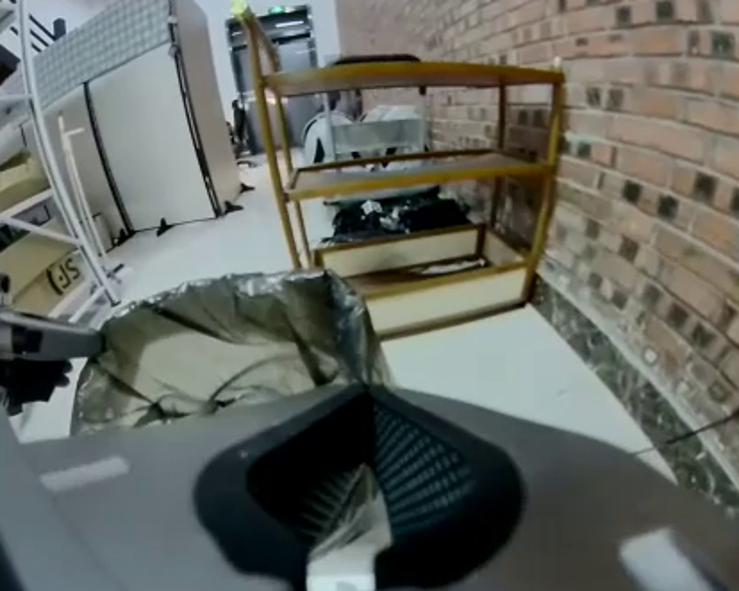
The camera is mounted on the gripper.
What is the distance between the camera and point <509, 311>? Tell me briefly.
31.7 inches, roughly.
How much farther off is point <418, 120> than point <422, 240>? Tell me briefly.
by 11.1 inches
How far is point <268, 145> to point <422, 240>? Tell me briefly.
Around 24.1 inches.
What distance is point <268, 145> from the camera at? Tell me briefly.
Maybe 17.2 inches.
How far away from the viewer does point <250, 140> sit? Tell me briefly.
Around 163.0 inches.
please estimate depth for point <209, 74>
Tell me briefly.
63.4 inches, roughly.
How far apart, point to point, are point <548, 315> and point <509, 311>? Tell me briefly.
Around 4.8 inches, point to point.
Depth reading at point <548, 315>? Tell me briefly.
That's 29.1 inches.
